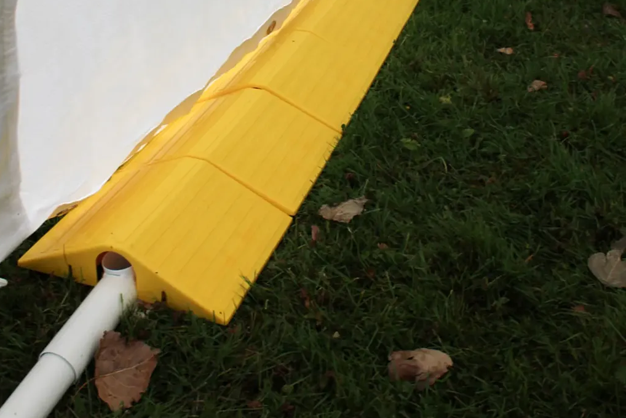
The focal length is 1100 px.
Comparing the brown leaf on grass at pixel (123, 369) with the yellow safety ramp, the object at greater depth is the yellow safety ramp.
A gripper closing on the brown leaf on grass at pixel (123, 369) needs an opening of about 7 centimeters.
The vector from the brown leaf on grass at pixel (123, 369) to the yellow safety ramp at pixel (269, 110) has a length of 52 centimeters.
